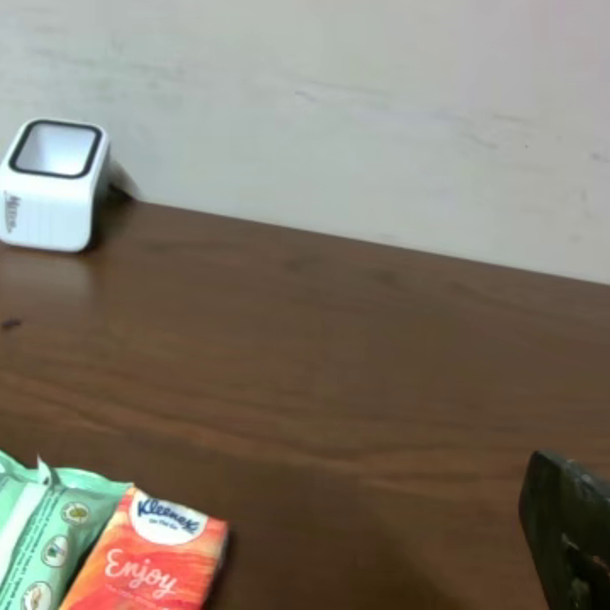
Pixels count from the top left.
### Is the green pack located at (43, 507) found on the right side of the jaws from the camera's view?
No

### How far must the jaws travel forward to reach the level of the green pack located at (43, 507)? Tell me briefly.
108 millimeters forward.

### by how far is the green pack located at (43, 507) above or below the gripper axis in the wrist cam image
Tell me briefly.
Should be 110 millimeters down.

